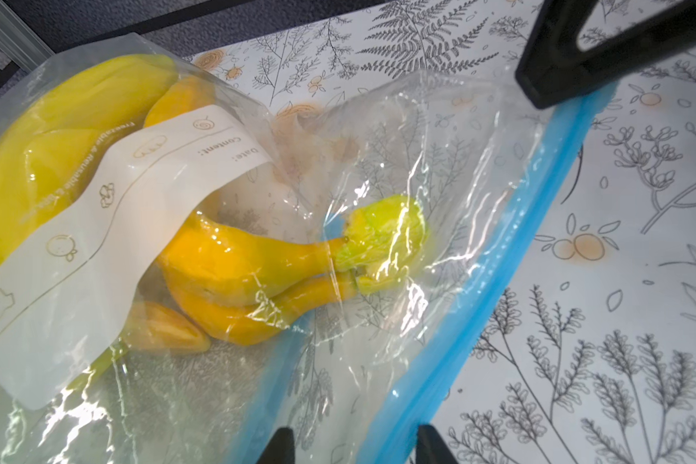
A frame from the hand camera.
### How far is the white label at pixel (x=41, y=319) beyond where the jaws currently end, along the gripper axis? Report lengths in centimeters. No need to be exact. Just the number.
4

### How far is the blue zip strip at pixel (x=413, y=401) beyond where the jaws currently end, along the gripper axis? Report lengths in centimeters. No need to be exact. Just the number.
3

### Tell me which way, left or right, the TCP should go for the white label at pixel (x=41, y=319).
left

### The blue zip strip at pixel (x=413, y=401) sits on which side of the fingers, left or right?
right

